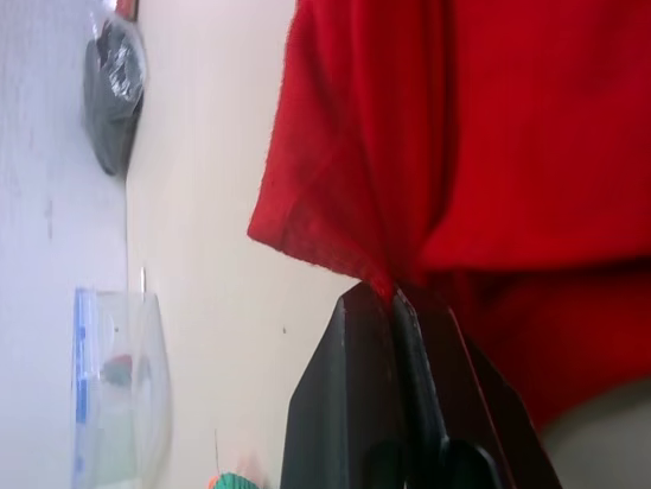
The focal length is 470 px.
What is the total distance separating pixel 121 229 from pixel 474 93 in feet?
2.09

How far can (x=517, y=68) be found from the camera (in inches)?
3.38

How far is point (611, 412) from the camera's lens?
7.8 centimetres

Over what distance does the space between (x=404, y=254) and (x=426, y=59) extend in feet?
0.14

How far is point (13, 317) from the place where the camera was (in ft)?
1.86

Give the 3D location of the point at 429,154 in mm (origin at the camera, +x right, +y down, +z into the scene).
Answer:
(22, -19, 98)

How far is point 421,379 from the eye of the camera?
0.06 m

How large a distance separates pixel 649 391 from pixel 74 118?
2.314 ft

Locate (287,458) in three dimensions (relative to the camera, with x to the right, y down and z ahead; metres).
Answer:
(-0.005, 0.029, 0.062)

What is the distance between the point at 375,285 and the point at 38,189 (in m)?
0.65

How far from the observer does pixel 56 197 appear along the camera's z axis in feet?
2.02

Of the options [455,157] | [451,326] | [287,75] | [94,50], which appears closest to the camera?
[451,326]

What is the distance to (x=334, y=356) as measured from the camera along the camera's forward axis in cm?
6.8

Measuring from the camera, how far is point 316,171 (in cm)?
11.0

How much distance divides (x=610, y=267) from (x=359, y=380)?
0.146 feet

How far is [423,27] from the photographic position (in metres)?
0.11

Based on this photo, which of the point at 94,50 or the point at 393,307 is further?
the point at 94,50

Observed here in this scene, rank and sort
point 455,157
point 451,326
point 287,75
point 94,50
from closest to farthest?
point 451,326 < point 455,157 < point 287,75 < point 94,50

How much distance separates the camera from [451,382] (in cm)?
6.1

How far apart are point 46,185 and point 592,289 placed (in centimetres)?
67.8

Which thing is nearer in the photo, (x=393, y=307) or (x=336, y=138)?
(x=393, y=307)

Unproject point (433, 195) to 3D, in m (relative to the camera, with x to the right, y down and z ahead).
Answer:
(0.022, -0.010, 0.096)

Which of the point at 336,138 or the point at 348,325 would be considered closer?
the point at 348,325
